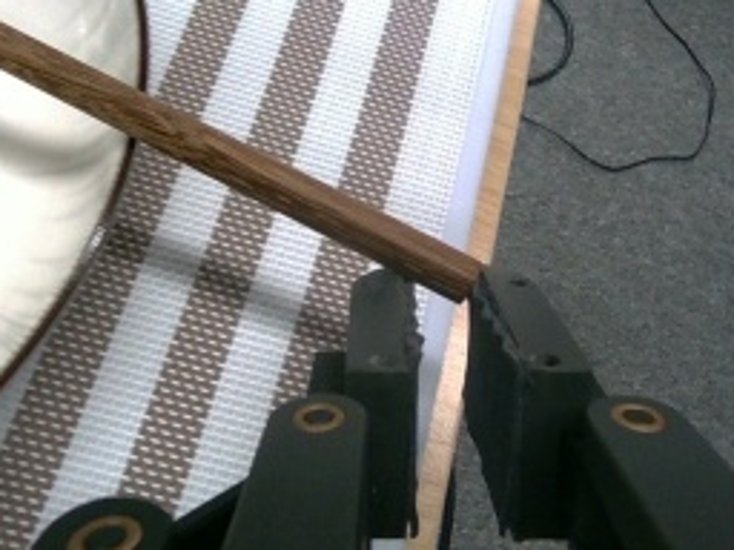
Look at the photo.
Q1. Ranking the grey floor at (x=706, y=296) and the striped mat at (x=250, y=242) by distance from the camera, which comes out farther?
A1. the grey floor

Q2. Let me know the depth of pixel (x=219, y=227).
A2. 134 mm

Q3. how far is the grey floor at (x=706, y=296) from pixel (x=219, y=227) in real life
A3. 903 mm

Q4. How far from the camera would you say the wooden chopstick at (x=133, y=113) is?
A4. 88 mm

